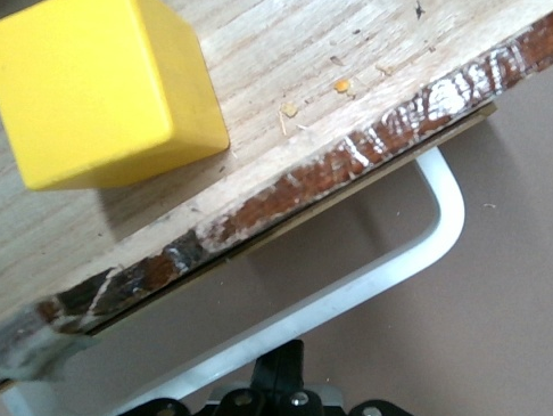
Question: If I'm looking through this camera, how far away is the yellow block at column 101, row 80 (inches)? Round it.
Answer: Approximately 5 in.

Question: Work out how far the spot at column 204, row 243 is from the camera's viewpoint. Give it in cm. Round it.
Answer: It's about 10 cm away.

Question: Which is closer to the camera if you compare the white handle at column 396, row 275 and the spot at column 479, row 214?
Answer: The nearer one is the white handle at column 396, row 275.

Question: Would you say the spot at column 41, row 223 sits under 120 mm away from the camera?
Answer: no

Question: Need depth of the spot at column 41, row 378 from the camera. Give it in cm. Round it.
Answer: 12 cm from the camera.

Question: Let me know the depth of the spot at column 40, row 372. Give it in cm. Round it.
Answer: Around 12 cm.

